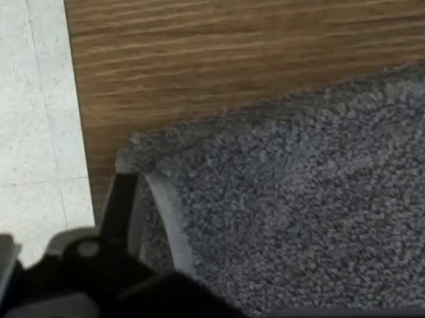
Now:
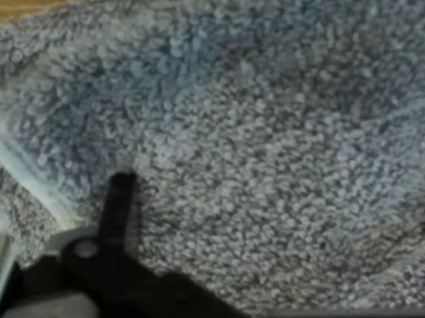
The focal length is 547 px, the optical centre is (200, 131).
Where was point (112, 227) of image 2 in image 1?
on the gripper
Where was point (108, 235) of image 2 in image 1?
on the gripper
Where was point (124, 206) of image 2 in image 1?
on the gripper
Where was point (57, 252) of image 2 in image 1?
on the gripper
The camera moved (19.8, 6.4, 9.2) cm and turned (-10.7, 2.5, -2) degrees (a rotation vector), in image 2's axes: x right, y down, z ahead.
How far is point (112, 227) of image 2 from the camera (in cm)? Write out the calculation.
Match in image 1: it moves with the camera, so can't triangulate
Depth by eye ≈ 12.4 cm
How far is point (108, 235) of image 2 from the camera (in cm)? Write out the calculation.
Match in image 1: it moves with the camera, so can't triangulate
Depth by eye ≈ 12.1 cm
